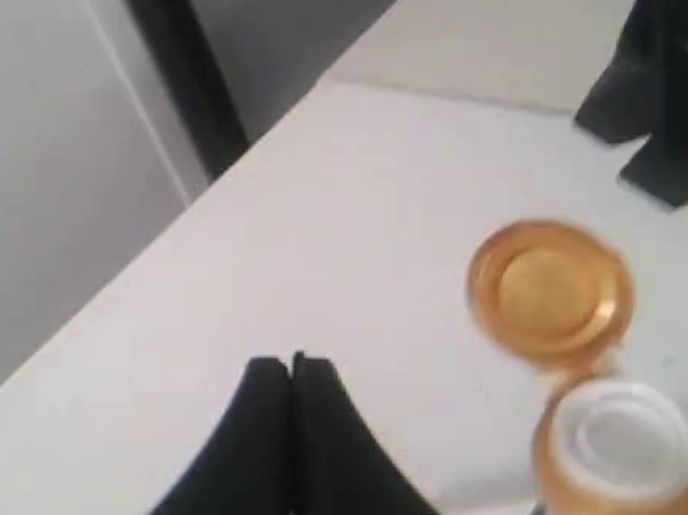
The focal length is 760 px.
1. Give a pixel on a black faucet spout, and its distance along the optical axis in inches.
I don't see the black faucet spout anywhere in the frame.
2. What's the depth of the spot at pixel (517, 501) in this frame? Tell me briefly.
The spot at pixel (517, 501) sits 16.8 inches from the camera.
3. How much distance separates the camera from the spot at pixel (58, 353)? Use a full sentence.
From where the picture was taken, the spot at pixel (58, 353) is about 23.2 inches away.
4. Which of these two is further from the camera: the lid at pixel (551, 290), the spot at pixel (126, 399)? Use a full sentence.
Out of the lid at pixel (551, 290) and the spot at pixel (126, 399), the one further from the camera is the spot at pixel (126, 399).
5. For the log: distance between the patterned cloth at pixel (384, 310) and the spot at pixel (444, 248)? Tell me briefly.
I don't see a patterned cloth.
